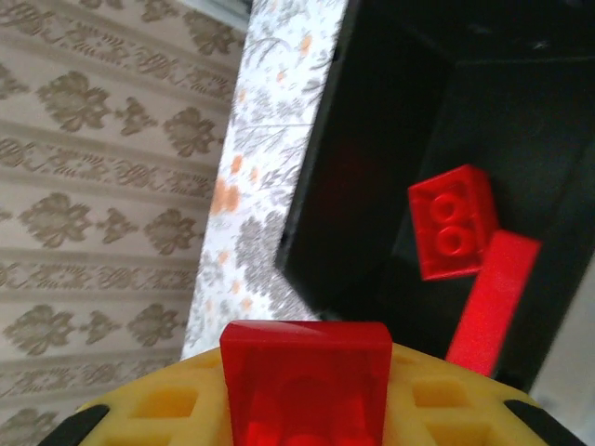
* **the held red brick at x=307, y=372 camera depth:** 70 millimeters
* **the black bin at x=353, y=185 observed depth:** 186 millimeters
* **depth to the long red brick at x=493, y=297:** 140 millimeters
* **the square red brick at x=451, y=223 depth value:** 170 millimeters
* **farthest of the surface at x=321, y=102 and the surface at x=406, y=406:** the surface at x=321, y=102
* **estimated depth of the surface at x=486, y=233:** 159 millimeters
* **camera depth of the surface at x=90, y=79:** 419 millimeters
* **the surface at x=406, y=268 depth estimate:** 211 millimeters
